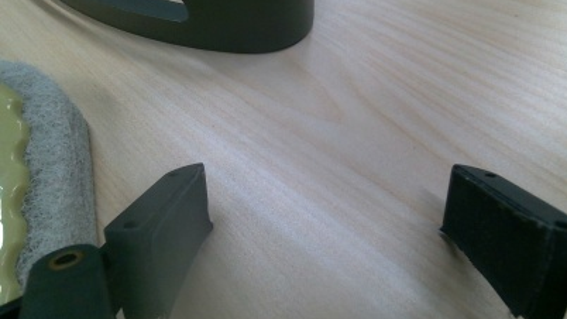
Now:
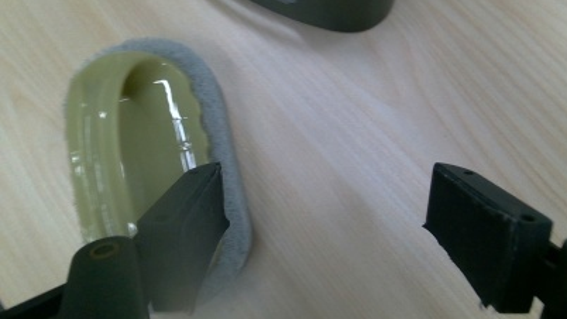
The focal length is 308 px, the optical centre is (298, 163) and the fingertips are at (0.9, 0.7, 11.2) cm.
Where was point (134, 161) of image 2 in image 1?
out of view
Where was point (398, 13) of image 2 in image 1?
[319, 32]
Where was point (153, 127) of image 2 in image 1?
out of view
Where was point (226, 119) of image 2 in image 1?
[82, 157]
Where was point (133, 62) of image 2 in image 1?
out of view
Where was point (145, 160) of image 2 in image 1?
out of view
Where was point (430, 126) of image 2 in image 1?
[389, 137]
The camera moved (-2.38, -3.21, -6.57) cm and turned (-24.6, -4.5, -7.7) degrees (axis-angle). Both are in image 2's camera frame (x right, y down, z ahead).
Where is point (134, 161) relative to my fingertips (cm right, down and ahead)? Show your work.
In image 1: out of view, so can't triangulate
Depth ≈ 12.9 cm
Right of the camera = (x − centre x) × depth / focal length = (134 − 298) × 12.9 / 308 = -6.9 cm
Down from the camera = (y − centre y) × depth / focal length = (161 − 163) × 12.9 / 308 = -0.1 cm
From the fingertips = (right, down, depth) − fingertips = (-6.9, -0.1, 12.9) − (0.9, 0.7, 11.2) = (-7.8, -0.8, 1.7) cm
Between the fingers? no
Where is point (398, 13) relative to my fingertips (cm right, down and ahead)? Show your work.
In image 1: (319, 32)
Lens distortion: small
With the camera's turn undone = (319, 32) rotated by (24.6, 4.5, 7.7) degrees = (391, -170)
Parallax in y = -170 − 13 = -183 px
Pixels from centre = -170 − 163 = -333 px
Depth = (focal length × move down − pixels from centre × move ahead) / parallax = (308 × (-3.21) − (-333) × (-6.57)) / (-183) = (-988.68 − 2187.81) / (-183) = -3176.49 / (-183) = 17.4 cm
Right of the camera = (x − centre x) × depth / focal length = (398 − 298) × 17.4 / 308 = 5.6 cm
Down from the camera = (y − centre y) × depth / focal length = (13 − 163) × 17.4 / 308 = -8.5 cm
From the fingertips = (right, down, depth) − fingertips = (5.6, -8.5, 17.4) − (0.9, 0.7, 11.2) = (4.7, -9.2, 6.2) cm
Between the fingers? no
